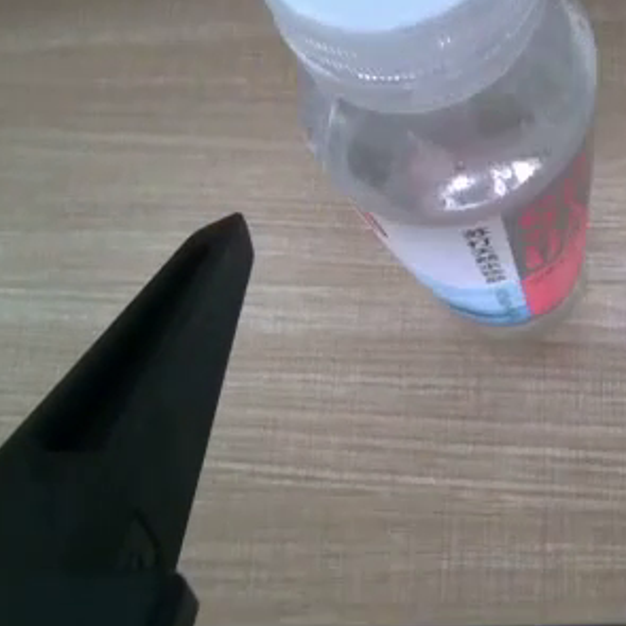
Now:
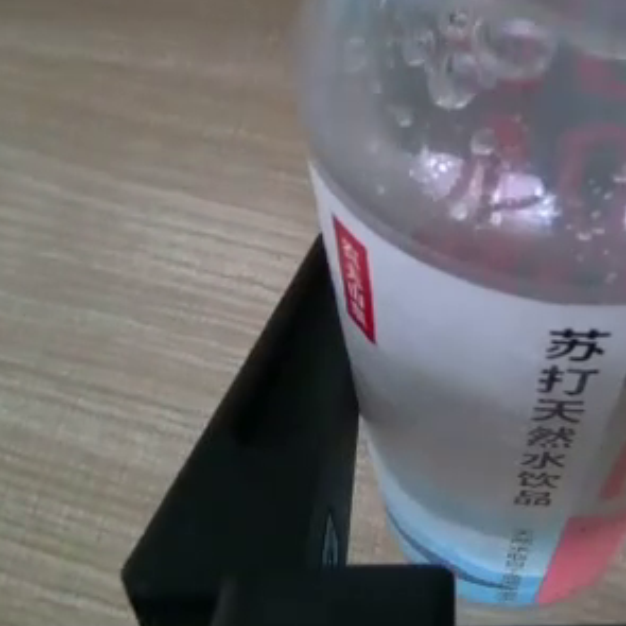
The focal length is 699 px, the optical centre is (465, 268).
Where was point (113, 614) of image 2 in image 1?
hidden
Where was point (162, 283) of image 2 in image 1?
[134, 200]
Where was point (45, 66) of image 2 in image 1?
[9, 61]
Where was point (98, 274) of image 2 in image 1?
[86, 205]
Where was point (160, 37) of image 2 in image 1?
[92, 20]
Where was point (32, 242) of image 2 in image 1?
[32, 193]
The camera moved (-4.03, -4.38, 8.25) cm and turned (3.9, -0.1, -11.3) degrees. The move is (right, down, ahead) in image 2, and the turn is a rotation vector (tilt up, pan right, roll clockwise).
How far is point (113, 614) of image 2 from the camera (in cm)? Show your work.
Same point in image 1: hidden, so can't triangulate
Depth by eye ≈ 20.3 cm
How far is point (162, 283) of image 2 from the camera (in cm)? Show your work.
Same point in image 1: (134, 200)
Lens distortion: small
With the camera's turn undone = (134, 200) rotated by (-3.9, 0.1, 11.3) degrees = (153, 185)
Shift in y = 185 − 283 = -98 px
Pixels from centre = 185 − 268 = -83 px
Depth = (focal length × move down − pixels from centre × move ahead) / shift = (699 × (-4.38) − (-83) × 8.25) / (-98) = (-3061.62 − (-684.75)) / (-98) = -2376.87 / (-98) = 24.3 cm
